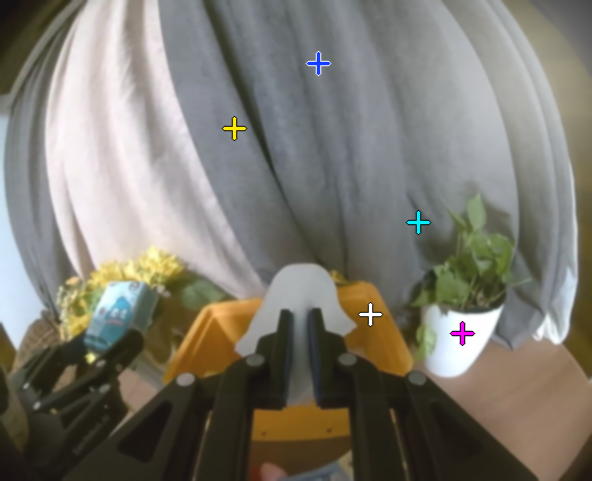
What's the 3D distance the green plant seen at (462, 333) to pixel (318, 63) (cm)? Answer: 44.7
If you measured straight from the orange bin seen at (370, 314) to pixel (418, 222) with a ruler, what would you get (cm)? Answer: 20.7
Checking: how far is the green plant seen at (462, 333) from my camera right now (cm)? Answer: 22.7
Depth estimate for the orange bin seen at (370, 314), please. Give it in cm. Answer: 30.8
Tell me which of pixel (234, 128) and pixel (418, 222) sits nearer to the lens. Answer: pixel (234, 128)
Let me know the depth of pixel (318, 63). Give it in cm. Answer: 26.8
